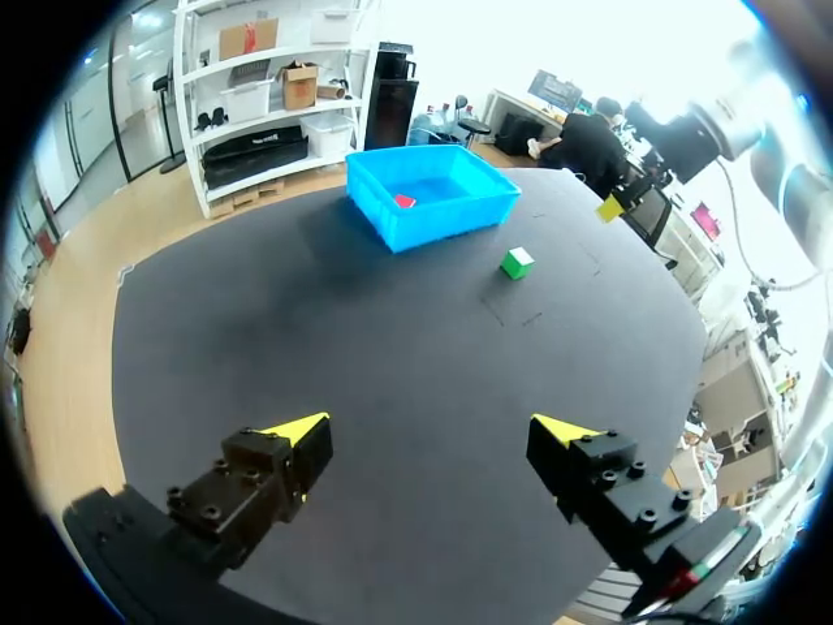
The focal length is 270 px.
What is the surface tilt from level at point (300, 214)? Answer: 0°.
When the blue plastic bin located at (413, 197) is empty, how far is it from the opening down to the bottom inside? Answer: 6.6 cm.
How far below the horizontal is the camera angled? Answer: 55°.
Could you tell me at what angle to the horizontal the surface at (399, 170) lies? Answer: 84°.
